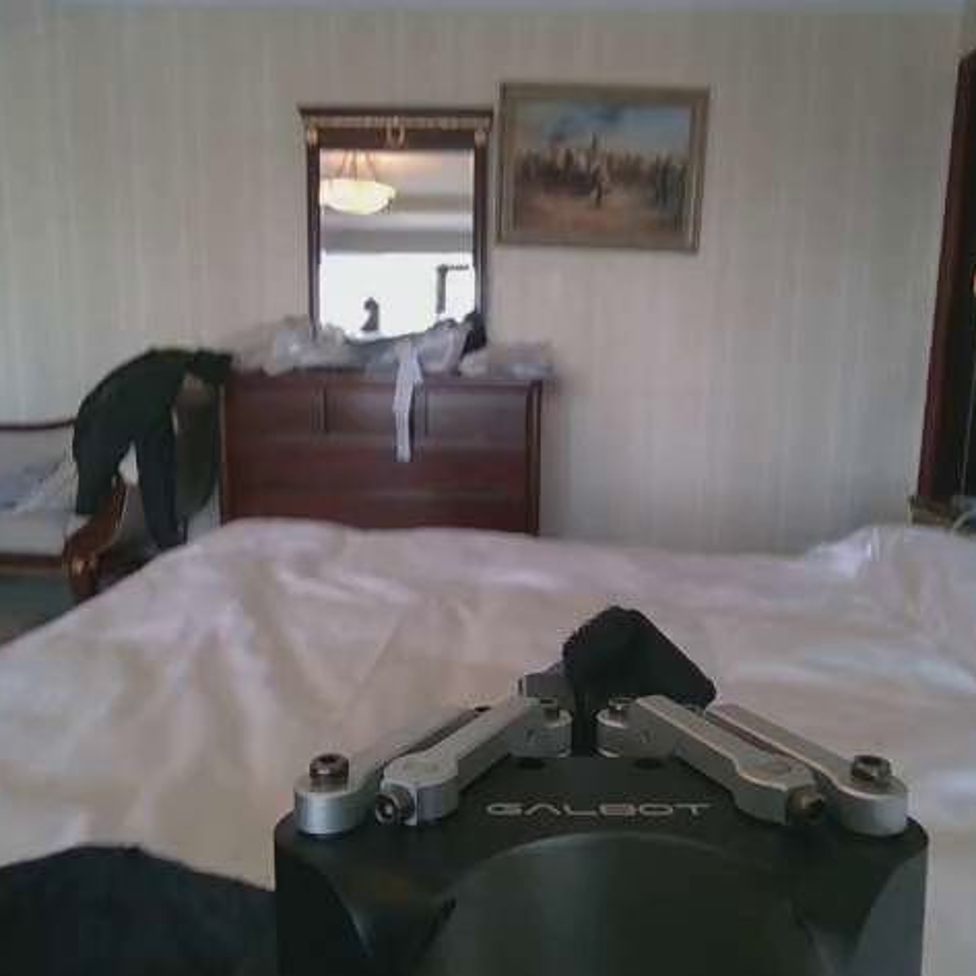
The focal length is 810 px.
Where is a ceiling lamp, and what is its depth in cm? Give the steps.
Pixel: (355, 190)
Edges: (339, 173), (377, 211)
Span in the image = sqrt((377 - 339)**2 + (211 - 173)**2) = 54 px
Real span ~ 20.5 cm
Depth = focal length * real span / span in the image = 810 * 20.5 / 54 = 307.5 cm
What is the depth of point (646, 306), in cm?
326.0
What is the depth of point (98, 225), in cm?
323.4
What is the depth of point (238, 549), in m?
1.269
